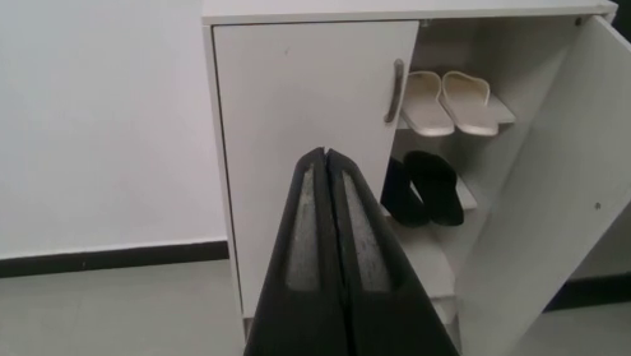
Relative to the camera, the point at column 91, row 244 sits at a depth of 0.997 meters.
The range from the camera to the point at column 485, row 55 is 0.778 meters.
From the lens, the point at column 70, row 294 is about 1.001 meters away.
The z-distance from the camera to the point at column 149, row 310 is 0.991 meters.
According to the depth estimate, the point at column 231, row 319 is 0.993 meters from the camera.
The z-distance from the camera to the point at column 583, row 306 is 1.100 meters.
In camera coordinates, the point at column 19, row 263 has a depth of 0.981 meters.
